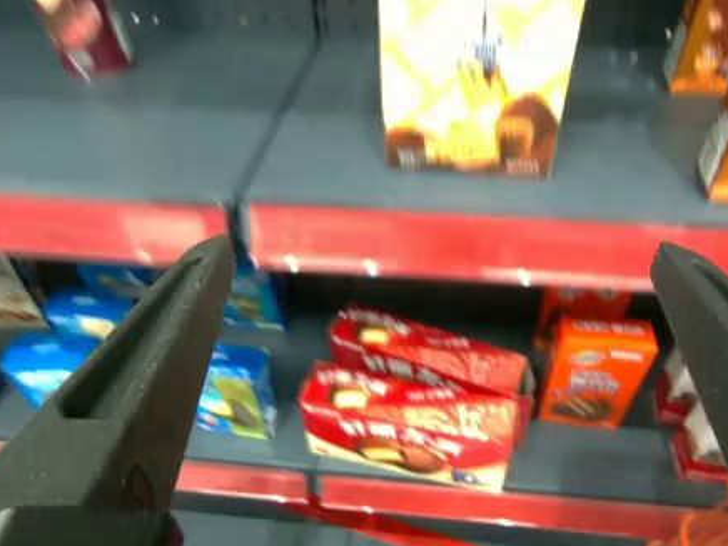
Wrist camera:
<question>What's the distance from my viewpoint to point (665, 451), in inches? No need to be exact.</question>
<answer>25 in</answer>
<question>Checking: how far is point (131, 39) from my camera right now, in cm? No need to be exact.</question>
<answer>54 cm</answer>
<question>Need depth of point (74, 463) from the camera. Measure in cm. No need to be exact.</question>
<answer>7 cm</answer>
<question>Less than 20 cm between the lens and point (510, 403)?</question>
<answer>Nope</answer>
